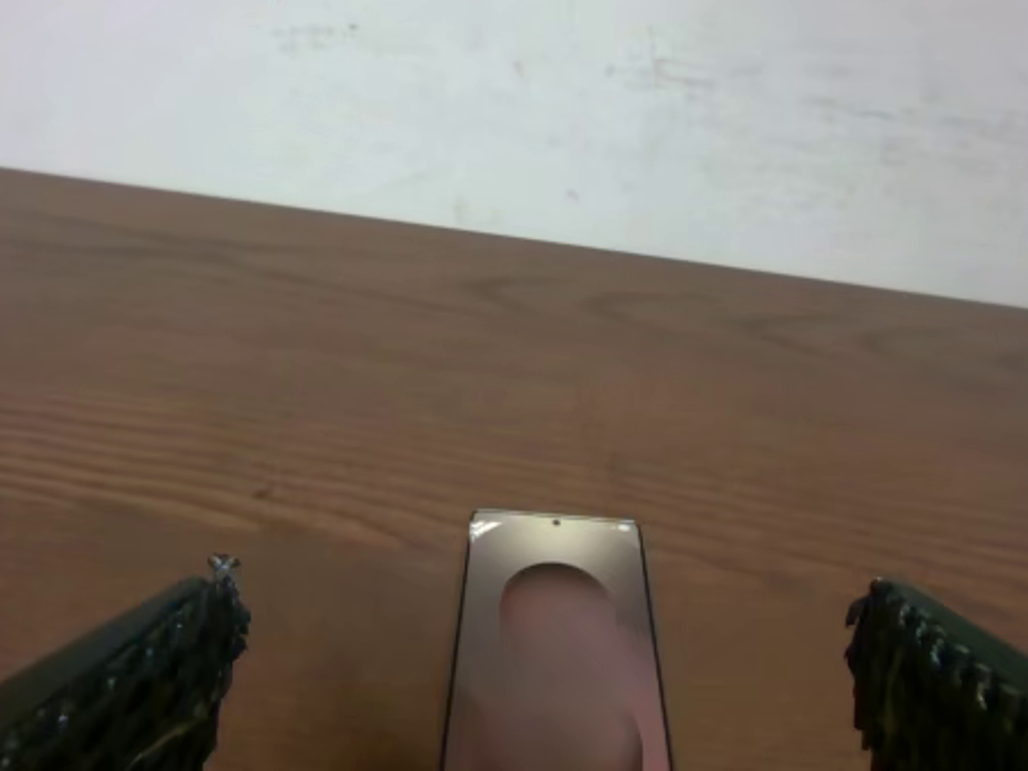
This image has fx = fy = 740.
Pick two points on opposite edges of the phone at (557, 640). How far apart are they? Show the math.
Actual size ≈ 7.8 cm
Opposite edges: (457, 640), (655, 640)
Apparent size = 655 − 457 = 198 px
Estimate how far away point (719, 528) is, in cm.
35.4
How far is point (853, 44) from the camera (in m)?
0.54
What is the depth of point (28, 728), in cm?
6.2
